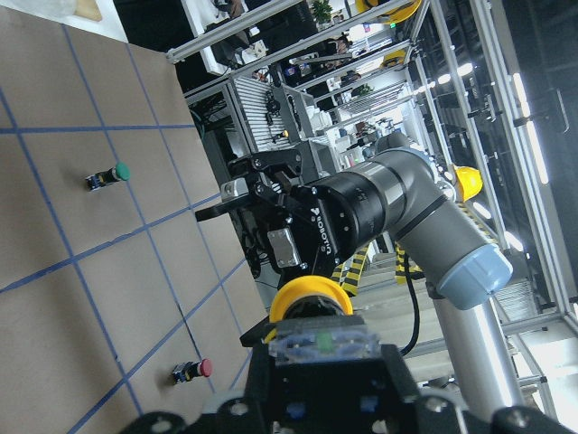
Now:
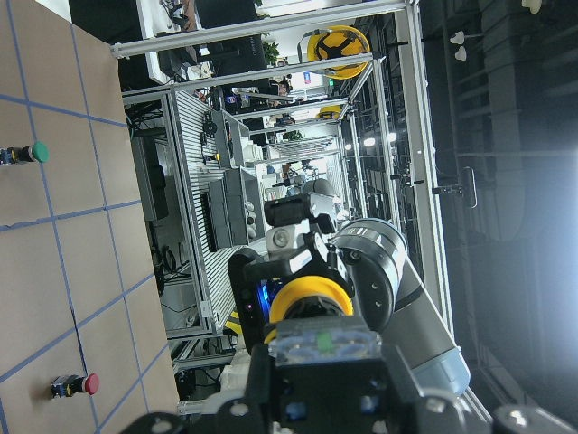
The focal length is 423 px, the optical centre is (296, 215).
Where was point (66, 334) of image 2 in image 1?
[177, 327]
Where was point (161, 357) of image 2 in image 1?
hidden
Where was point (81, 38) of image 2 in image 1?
[138, 54]
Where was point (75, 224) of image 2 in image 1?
[166, 228]
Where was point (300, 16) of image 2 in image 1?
out of view
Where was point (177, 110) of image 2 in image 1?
[239, 97]
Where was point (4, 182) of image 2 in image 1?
[99, 204]
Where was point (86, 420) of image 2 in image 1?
[208, 399]
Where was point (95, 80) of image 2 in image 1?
[157, 90]
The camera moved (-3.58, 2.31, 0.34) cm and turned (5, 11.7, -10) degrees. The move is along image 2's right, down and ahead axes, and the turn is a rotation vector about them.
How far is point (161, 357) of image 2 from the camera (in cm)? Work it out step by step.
In image 1: hidden, so can't triangulate
Depth by eye ≈ 120.0 cm
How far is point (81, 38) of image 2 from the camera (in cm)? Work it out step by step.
In image 1: (138, 54)
Lens distortion: small
Without the rotation = (138, 54) rotated by (-5, -11.7, 10) degrees = (68, 48)
Disparity in x = 68 - 81 = -13 px
Pixels from centre = 68 - 296 = -228 px
Depth = (focal length × move right - pixels from centre × move ahead) / disparity = (423 × (-3.58) - (-228) × 0.34) / (-13) = (-1514.34 - (-77.52)) / (-13) = -1436.82 / (-13) = 110.5 cm
